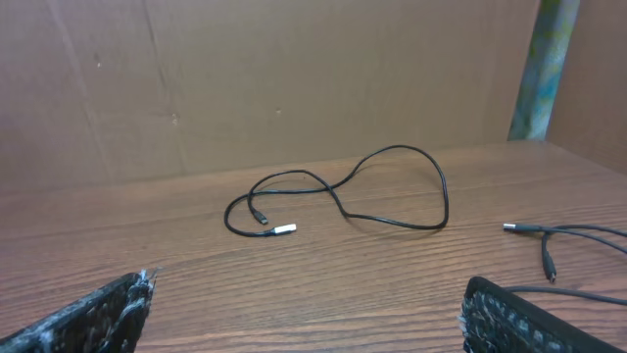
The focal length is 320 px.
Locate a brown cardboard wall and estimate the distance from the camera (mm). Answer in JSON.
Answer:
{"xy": [293, 79], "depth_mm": 572}

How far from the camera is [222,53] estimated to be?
21.38 inches

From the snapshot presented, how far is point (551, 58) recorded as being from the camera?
0.605 meters

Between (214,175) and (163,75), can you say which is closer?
(163,75)

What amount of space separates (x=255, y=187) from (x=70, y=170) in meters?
0.371

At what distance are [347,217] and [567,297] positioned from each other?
251mm

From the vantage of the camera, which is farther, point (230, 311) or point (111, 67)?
point (111, 67)

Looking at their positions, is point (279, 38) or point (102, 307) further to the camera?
point (279, 38)

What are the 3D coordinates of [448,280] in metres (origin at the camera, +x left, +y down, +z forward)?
(-0.143, 0.111, 0.330)

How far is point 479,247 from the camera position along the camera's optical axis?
37.1cm

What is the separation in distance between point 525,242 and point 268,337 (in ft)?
1.020

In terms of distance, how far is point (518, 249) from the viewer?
14.27 inches

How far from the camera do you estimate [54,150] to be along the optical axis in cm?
58.5

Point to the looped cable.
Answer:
(341, 204)

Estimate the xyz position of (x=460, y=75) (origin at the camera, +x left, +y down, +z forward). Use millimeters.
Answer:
(-283, -188, 596)

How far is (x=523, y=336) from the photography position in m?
0.071

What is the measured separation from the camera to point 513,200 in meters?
0.455

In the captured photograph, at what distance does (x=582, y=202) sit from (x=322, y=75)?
439 millimetres

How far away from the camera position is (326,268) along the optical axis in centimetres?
36.2
